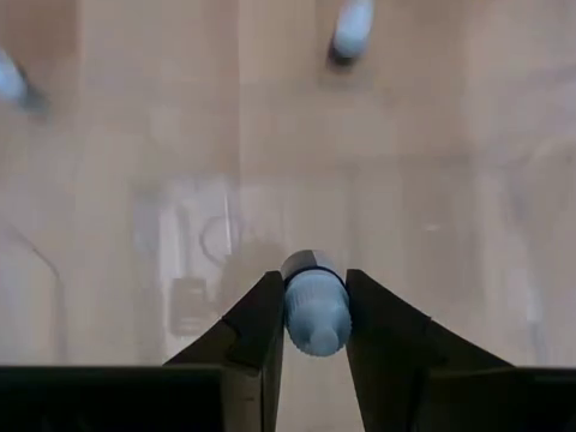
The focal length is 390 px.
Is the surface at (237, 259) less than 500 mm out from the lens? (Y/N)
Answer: Y
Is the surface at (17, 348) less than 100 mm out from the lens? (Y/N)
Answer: N
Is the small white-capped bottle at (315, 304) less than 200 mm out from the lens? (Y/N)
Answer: Y
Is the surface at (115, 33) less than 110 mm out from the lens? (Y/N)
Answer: N
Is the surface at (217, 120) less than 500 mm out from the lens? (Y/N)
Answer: Y
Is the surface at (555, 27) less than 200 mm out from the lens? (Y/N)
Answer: N
